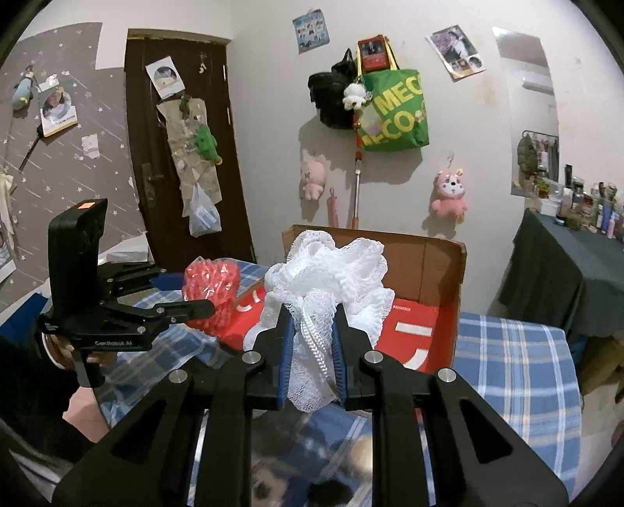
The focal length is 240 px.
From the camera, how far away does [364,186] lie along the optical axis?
1272mm

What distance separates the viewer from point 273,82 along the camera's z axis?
1267mm

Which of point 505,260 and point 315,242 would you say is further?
point 505,260

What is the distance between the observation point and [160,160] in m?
1.153

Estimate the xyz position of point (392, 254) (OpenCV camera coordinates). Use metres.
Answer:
(0.153, 0.010, 0.427)

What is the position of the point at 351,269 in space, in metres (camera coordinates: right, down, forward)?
(0.023, 0.011, 0.130)

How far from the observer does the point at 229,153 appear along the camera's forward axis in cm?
159.5

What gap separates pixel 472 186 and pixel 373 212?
57.2 centimetres

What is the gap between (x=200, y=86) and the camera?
4.070 feet

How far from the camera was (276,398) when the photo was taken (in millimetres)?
64

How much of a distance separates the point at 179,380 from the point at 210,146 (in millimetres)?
1551

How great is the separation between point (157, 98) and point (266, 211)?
112.2 cm

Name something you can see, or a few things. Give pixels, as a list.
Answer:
- white mesh puff [332,269]

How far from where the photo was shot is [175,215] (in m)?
1.304

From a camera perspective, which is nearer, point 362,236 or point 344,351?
point 344,351

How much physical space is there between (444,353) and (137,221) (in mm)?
1402

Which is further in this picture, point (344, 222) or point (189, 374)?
point (344, 222)

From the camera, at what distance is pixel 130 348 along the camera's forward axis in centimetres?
12.8
